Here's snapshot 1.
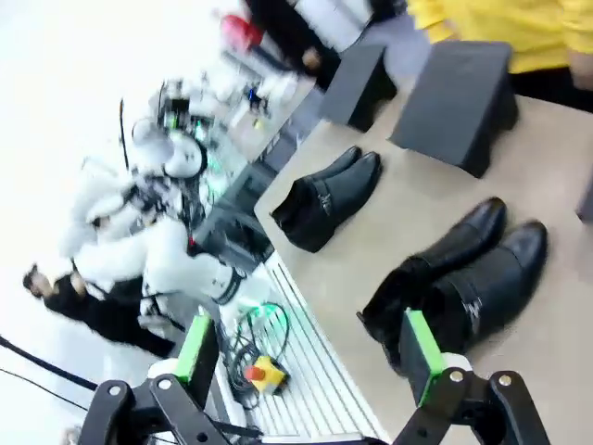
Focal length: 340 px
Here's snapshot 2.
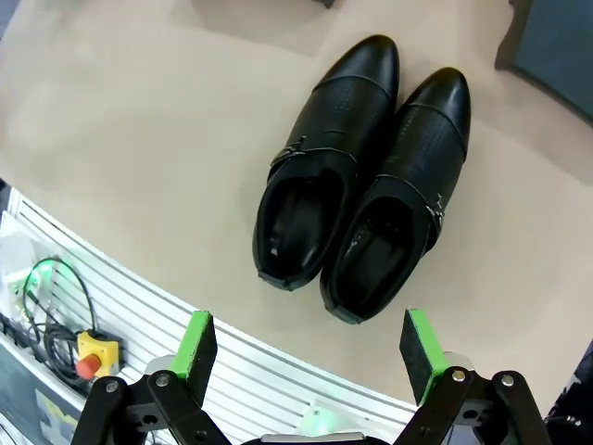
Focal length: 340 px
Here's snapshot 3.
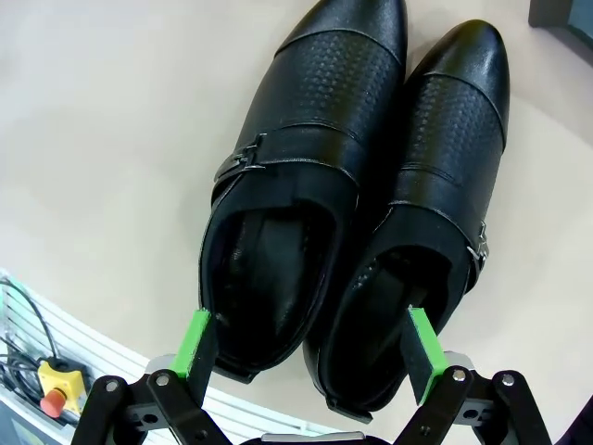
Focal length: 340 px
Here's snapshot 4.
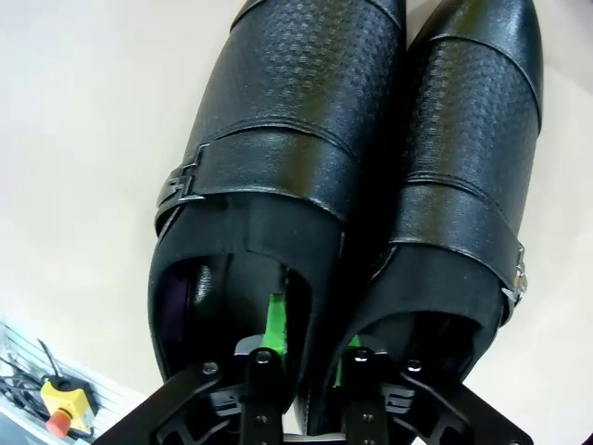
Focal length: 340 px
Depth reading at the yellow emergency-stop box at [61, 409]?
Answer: 15.2 inches
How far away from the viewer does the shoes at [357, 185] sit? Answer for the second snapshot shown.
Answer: 10.2 inches
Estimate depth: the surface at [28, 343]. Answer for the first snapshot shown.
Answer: 67.9 inches
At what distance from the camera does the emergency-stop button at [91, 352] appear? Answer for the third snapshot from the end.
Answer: 20.1 inches
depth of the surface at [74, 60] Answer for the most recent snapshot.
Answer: 6.9 inches
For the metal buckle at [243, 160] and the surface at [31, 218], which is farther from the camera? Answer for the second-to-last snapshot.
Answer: the surface at [31, 218]
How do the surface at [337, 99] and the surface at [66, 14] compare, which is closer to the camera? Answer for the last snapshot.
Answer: the surface at [337, 99]
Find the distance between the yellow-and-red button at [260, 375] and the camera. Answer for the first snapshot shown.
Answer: 30.9 inches
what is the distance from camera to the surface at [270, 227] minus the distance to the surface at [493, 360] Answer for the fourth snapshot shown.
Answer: -4.2 inches
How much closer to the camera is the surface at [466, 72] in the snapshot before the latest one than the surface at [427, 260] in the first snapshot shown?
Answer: 9.6 inches
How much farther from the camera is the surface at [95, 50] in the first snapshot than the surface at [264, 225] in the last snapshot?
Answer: 141.0 inches
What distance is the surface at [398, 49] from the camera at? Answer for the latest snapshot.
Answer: 4.9 inches
